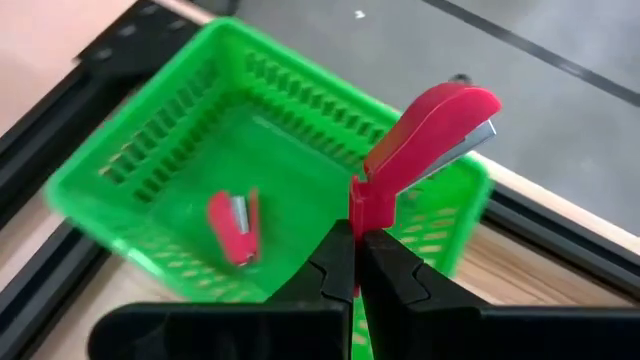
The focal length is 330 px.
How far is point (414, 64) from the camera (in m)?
1.084
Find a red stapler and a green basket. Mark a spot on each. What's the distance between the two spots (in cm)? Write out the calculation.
Red stapler: at (430, 130), depth ≈ 8.1 cm
Green basket: at (150, 171), depth ≈ 16.1 cm
Gap in the image plane ≈ 11.3 cm
Depth gap = 16.1 − 8.1 = 8.0 cm
Distance = √(gap in the image plane² + depth gap²) = √(11.3² + 8.0²) = 13.8 cm
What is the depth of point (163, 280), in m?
0.120
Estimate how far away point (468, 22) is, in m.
1.187
